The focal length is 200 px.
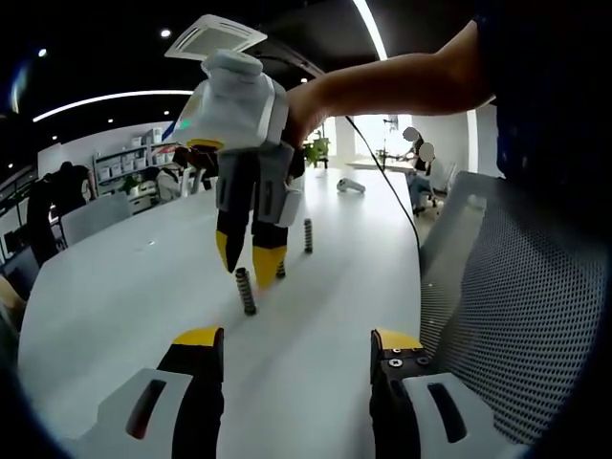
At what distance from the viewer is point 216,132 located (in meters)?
0.108

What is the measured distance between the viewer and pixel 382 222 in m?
0.476

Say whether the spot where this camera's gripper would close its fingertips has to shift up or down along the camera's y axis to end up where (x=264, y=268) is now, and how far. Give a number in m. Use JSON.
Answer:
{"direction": "up", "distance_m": 0.030}

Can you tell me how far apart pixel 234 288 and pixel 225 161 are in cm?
17.1

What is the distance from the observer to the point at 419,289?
9.20 inches

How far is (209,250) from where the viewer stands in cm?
38.4

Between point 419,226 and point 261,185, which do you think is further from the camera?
point 419,226

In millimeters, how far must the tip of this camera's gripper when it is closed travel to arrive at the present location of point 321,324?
92

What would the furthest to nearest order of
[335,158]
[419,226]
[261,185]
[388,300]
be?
[335,158] > [419,226] > [388,300] > [261,185]

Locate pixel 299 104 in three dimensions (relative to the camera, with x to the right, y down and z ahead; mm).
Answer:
(-2, -120, 155)

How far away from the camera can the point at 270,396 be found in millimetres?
123

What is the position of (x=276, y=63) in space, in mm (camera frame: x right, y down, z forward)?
(-536, -3654, 3077)

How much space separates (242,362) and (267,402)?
48 mm

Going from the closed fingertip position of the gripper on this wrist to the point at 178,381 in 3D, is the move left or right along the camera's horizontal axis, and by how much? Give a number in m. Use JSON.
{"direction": "left", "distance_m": 0.050}

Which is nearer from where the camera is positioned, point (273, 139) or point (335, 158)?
point (273, 139)

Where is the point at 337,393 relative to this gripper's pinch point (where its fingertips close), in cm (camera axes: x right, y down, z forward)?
(2.4, 6.6, 0.8)

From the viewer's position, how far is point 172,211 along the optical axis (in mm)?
779

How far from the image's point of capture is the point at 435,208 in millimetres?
3108

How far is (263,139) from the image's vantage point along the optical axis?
126 mm

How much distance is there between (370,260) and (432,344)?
17.6 cm

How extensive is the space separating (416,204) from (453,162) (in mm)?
1842

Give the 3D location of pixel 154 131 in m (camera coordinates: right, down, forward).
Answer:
(-3.664, -2.611, 3.503)

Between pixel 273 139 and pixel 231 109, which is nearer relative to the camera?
pixel 231 109

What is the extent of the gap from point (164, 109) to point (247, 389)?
5.790m

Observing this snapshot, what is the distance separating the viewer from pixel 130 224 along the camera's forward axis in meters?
0.661

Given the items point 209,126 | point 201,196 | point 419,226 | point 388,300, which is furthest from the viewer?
point 419,226

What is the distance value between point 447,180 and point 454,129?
151.3 centimetres
